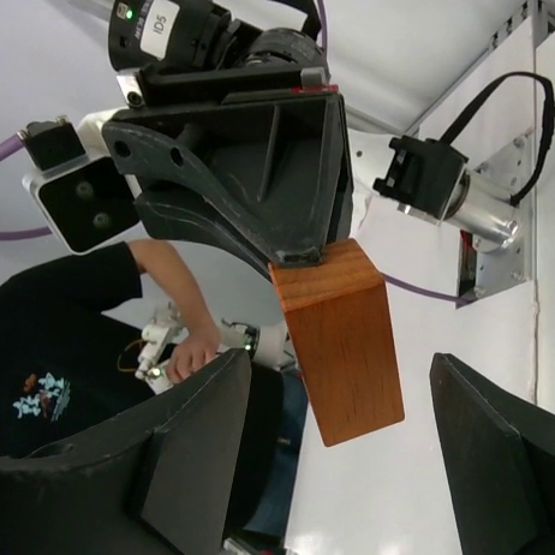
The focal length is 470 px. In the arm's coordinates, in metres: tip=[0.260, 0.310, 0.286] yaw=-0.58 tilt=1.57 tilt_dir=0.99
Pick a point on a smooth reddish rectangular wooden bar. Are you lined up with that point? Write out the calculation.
Smooth reddish rectangular wooden bar: at (334, 306)
Going straight down, the gripper lands at: (358, 368)
Offset right in the picture ~ 0.022 m (measured parallel to the ground, though from here the point appears left of the landing spot)
Offset up in the picture ~ 0.003 m
Picture right, in the arm's axes = (cos(yaw), sin(yaw)) = (cos(-0.58), sin(-0.58)) = (0.836, -0.548)
Picture up, in the arm's axes = (-sin(yaw), cos(yaw)) = (0.548, 0.836)
Move = offset right * picture right + offset up * picture up = 0.022 * (0.836, -0.548) + 0.003 * (0.548, 0.836) = (0.020, -0.010) m
Target = tip + move = (0.260, 0.310) + (0.020, -0.010) = (0.280, 0.300) m
Distance to move = sqrt(0.020**2 + (-0.010)**2) = 0.022 m
Lined up (within 0.02 m)? 0.022 >= 0.02, so no
